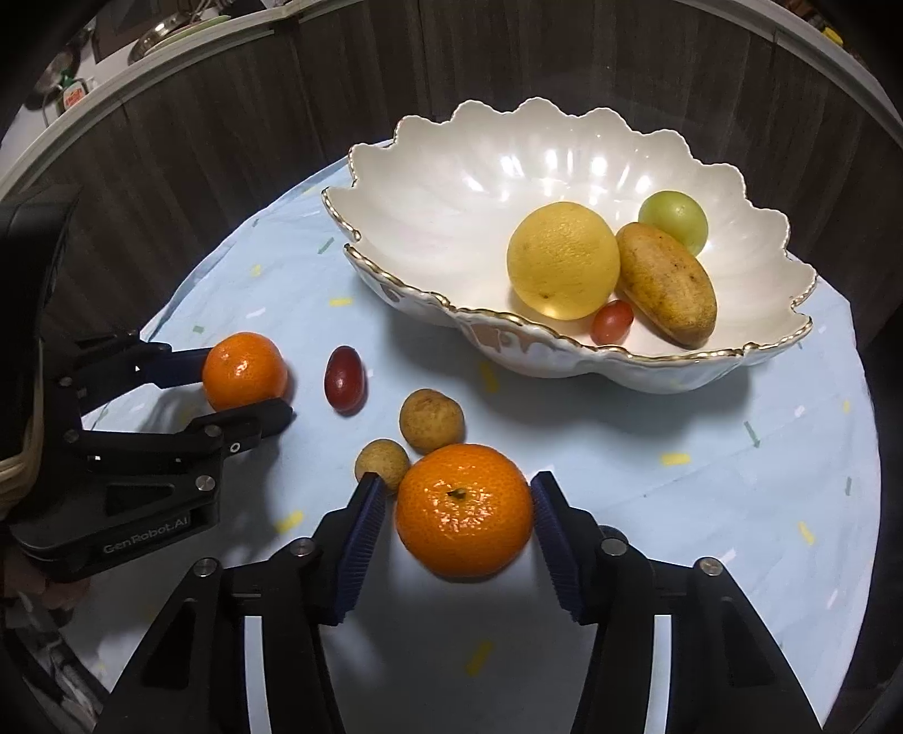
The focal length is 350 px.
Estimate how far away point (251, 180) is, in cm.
61.7
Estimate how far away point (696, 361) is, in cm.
8.1
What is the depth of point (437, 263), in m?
0.194
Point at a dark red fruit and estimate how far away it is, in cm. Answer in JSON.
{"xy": [345, 380], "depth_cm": 15.1}
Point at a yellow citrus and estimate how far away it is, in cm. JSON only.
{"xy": [563, 261], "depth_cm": 13.2}
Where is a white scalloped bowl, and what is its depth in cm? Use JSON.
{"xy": [429, 187], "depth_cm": 21.7}
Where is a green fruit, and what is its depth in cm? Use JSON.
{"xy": [673, 221], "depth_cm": 15.8}
